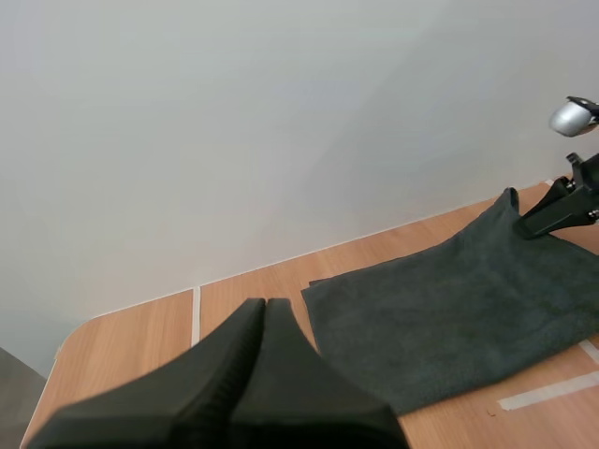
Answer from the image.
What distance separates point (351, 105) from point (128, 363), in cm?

46.0cm

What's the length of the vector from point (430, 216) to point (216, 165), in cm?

35.3cm

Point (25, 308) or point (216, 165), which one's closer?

point (216, 165)

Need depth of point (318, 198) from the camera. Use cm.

53.4cm

